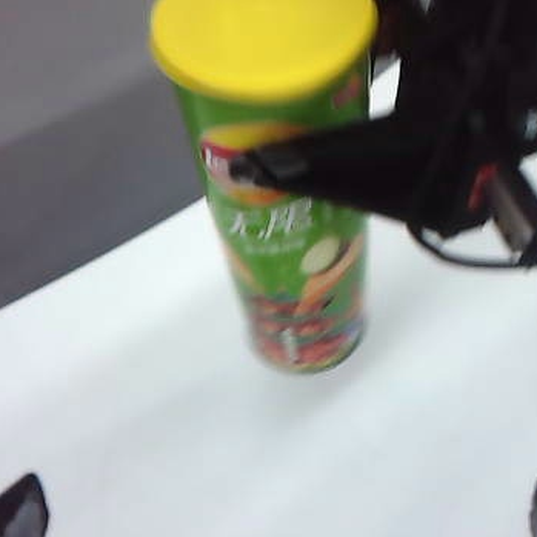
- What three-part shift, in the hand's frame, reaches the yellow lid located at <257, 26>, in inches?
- Left: 0.9 inches; up: 1.0 inches; forward: 6.3 inches.
